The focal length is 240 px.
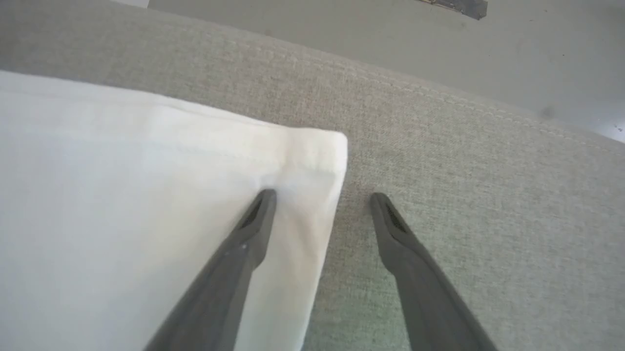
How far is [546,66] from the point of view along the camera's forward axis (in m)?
0.517

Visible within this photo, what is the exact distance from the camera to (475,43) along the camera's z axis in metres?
0.497

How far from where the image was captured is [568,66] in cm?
52.4

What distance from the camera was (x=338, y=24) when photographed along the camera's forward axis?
465 mm

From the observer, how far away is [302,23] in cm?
45.8

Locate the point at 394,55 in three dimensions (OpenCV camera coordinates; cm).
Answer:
(16.6, -24.0, 47.8)

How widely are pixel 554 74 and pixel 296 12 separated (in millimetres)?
594

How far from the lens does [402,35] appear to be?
47.9cm

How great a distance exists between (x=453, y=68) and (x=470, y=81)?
0.156ft

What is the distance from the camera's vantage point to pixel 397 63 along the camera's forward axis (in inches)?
18.86

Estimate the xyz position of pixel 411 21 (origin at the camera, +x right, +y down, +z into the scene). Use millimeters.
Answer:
(203, -313, 480)

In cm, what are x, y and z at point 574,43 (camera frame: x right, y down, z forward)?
(62.0, -31.1, 52.7)

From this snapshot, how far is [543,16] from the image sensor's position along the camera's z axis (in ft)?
1.694

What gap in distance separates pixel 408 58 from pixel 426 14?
0.103 meters

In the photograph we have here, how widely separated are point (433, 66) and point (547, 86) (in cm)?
28.4

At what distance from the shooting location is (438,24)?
0.486 metres
